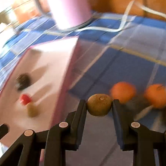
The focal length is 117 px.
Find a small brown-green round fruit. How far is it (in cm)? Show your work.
Position in the image: (99, 105)
Opposite edges: (98, 116), (100, 93)
Span in pixels = √((100 − 98)² + (116 − 93)²) = 23 px
True span ≈ 2.3 cm
Distance = focal length × true span ÷ span in pixels = 117 × 2.3 ÷ 23 = 11.7 cm
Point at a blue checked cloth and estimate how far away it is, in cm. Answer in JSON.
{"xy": [139, 68], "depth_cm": 23.7}
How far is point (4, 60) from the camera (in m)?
0.41
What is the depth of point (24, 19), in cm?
105.2
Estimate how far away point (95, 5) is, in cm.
49.4
